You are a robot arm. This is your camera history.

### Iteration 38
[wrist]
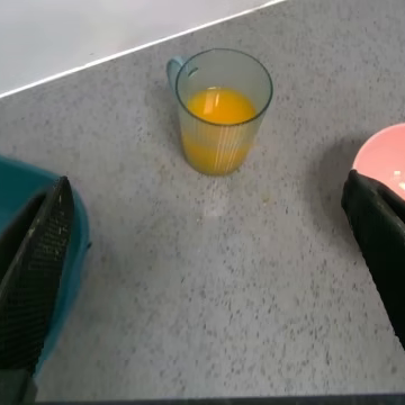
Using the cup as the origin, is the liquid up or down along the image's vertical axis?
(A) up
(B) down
B

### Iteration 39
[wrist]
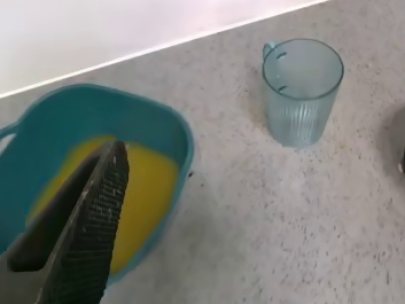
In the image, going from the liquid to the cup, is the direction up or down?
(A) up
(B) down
A
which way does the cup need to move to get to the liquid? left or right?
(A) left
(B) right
A
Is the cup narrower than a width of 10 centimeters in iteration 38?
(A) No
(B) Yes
B
